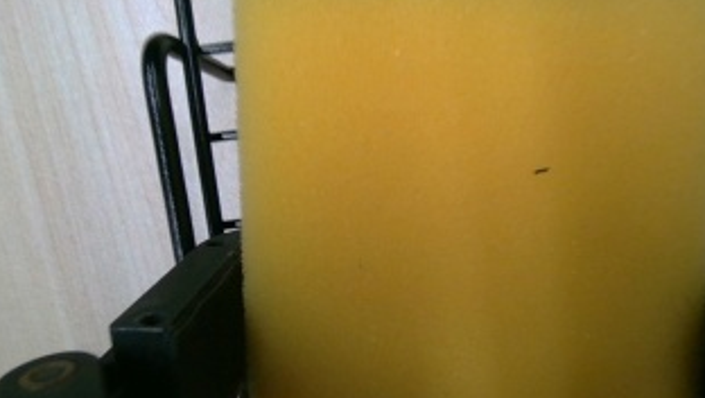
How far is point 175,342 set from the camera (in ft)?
0.20

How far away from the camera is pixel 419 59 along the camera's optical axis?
0.07 metres

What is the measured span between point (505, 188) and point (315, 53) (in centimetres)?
3.1

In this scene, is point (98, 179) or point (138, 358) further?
point (98, 179)

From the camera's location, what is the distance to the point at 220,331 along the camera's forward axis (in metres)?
0.07

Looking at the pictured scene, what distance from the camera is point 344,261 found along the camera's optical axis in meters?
0.07

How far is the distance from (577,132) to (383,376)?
0.145ft

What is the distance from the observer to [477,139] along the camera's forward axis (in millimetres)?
65

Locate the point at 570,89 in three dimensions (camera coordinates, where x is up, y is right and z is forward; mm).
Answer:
(15, 29, 63)

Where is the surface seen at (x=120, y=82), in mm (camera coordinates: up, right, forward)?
(31, -62, 140)

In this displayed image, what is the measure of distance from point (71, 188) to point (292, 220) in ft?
0.34

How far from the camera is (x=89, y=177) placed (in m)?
0.14

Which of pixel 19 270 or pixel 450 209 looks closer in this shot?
pixel 450 209

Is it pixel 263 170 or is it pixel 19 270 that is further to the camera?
pixel 19 270

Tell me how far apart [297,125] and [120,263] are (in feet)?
0.34

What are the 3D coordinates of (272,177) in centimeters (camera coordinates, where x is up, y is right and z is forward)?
(0.3, -1.1, 6.9)

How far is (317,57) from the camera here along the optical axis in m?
0.07

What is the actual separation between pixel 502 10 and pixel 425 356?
4.9cm

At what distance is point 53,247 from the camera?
0.482 ft

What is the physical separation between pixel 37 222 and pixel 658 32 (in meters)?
0.16

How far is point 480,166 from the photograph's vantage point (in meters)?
0.07
